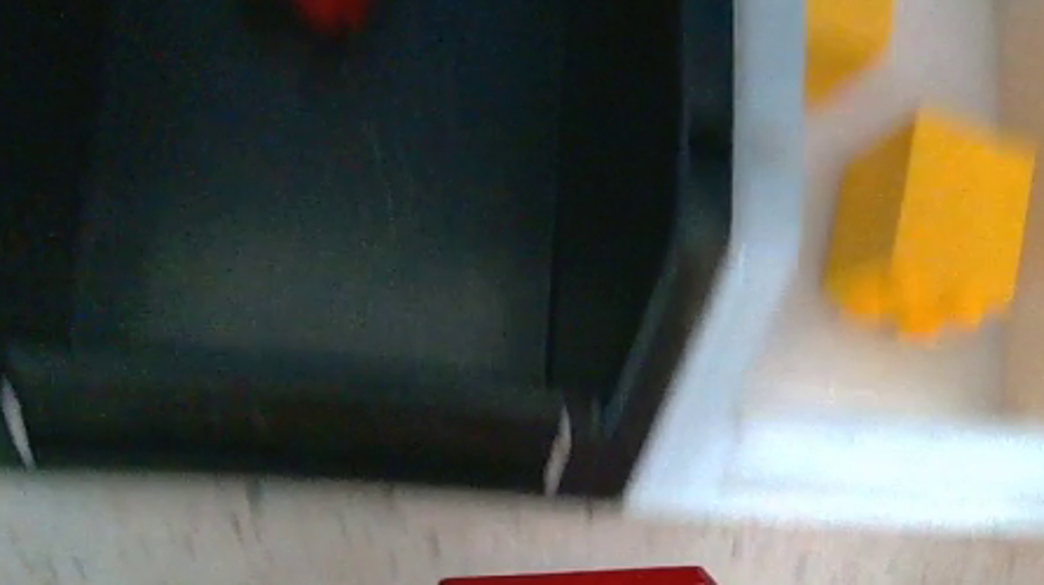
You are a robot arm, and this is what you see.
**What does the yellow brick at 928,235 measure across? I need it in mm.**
43 mm

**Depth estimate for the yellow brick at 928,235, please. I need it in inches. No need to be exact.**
8 in

